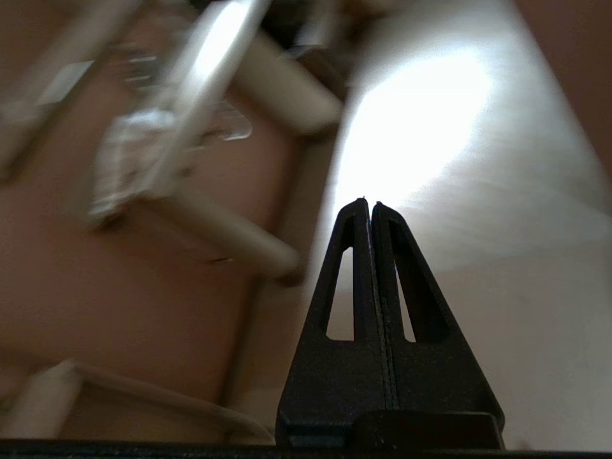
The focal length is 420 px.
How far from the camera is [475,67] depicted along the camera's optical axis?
1.68 metres

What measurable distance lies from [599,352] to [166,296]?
1.55m

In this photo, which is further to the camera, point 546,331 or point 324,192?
point 324,192

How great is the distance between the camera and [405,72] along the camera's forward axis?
6.687 ft

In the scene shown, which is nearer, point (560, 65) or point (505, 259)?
point (560, 65)

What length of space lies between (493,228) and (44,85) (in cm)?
175.0

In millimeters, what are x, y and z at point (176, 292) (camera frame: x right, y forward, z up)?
(-556, 1818, -272)

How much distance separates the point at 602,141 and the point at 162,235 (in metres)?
1.58

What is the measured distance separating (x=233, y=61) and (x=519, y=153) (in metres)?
1.15

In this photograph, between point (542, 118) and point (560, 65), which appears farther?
point (542, 118)

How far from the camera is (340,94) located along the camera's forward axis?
2.32 metres

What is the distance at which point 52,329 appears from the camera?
1539 millimetres

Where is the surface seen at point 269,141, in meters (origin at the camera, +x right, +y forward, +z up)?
(-0.191, 2.262, 0.473)

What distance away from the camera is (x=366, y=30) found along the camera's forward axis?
8.395 feet

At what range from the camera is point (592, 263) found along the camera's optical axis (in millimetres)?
972

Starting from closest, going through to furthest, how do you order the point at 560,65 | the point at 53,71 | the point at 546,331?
the point at 560,65
the point at 546,331
the point at 53,71

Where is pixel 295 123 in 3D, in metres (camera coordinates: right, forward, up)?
(-0.052, 2.188, 0.557)

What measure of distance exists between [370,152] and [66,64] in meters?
1.31

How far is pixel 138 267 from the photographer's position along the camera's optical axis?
68.78 inches

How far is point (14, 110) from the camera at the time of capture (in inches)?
63.34

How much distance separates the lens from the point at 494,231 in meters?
1.22

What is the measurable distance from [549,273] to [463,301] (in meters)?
0.25

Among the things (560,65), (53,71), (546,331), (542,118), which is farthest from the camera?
(53,71)
